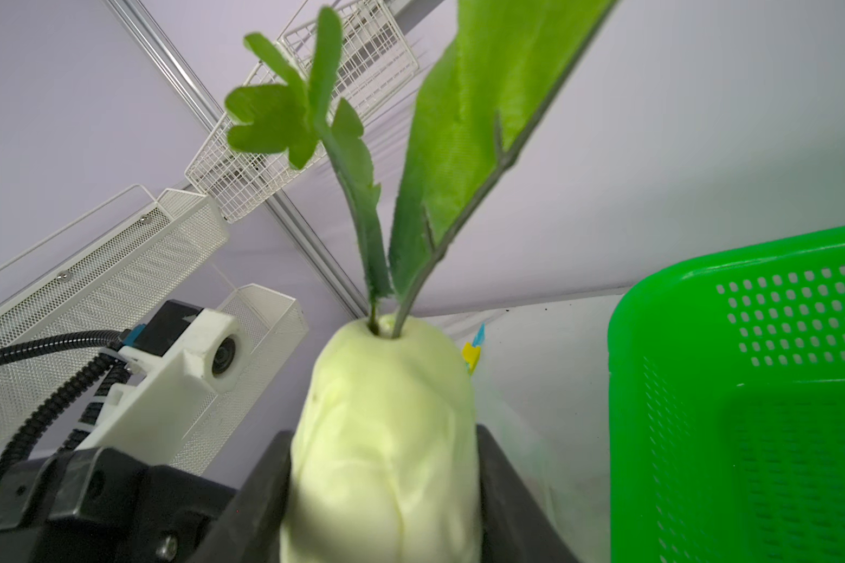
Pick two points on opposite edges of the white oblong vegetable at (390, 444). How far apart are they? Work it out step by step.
Real size: about 3.8 cm
Opposite edges: (291, 446), (475, 444)
Size in the image = sqrt((475 - 291)^2 + (446 - 444)^2) = 184 px
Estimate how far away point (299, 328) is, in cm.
51.5
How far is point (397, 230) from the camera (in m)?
0.080
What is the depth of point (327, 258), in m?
0.722
